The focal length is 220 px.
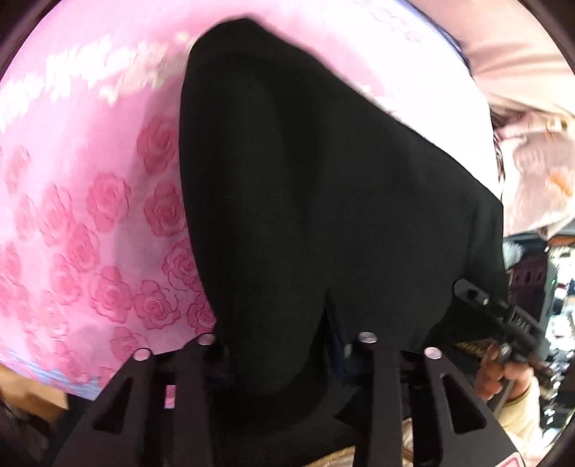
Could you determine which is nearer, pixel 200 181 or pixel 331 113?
pixel 200 181

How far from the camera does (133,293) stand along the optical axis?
0.372ft

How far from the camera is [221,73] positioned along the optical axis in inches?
4.37

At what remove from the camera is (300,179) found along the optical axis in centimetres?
13.0

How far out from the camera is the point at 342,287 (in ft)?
0.468

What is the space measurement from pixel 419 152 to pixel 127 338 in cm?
30.3

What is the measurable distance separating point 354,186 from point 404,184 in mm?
65

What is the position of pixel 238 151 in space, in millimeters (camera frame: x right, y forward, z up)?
(-26, 111, 47)

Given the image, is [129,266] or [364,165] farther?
[364,165]

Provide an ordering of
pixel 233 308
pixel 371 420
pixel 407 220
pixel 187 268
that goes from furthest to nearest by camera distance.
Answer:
pixel 407 220 > pixel 187 268 > pixel 233 308 > pixel 371 420

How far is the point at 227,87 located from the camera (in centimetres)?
11.1

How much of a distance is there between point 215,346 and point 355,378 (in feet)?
0.188

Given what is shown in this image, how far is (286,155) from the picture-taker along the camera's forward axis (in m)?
0.127

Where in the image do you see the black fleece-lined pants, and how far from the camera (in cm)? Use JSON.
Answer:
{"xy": [305, 201], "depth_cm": 13.1}

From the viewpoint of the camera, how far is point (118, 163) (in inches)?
4.14

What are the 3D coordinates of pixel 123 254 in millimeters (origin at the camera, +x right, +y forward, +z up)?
(-102, 110, -10)

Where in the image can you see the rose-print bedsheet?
[90,180]

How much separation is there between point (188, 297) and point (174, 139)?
0.336 ft

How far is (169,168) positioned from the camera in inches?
4.75
